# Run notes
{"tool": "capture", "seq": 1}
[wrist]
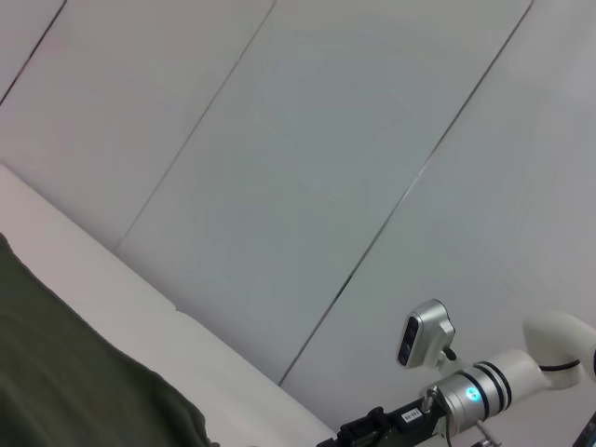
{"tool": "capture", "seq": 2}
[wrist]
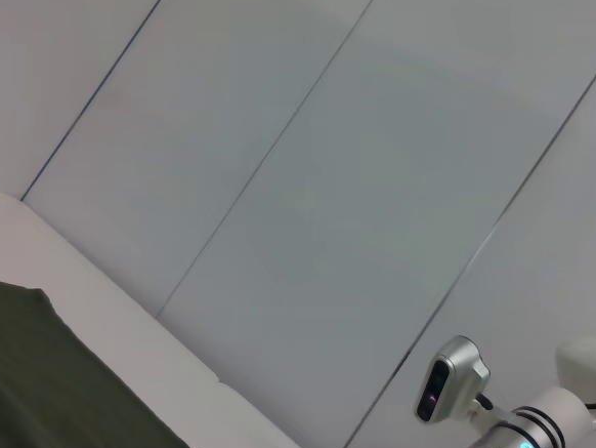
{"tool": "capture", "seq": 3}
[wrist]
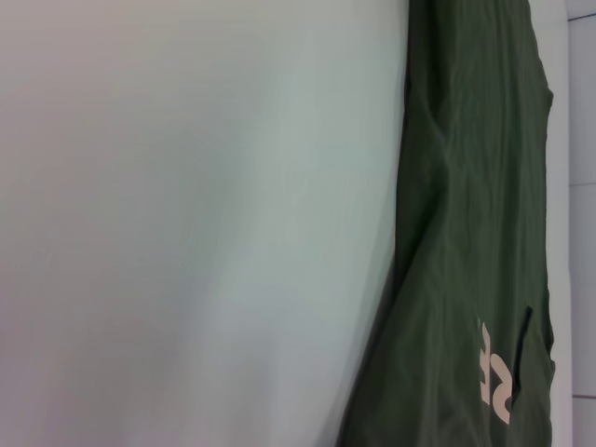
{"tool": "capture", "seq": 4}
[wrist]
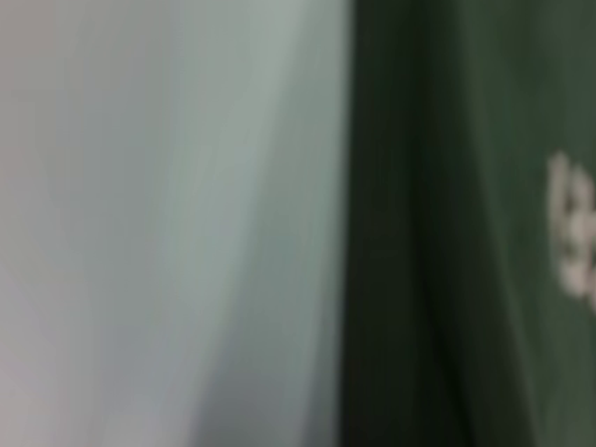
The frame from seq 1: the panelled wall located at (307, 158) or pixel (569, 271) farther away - the panelled wall located at (307, 158)
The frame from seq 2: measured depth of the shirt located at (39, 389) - 54 centimeters
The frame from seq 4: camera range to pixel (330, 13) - 21 centimeters
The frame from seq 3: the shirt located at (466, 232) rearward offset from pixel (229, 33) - 20 centimeters
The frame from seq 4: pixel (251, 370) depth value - 18 centimeters
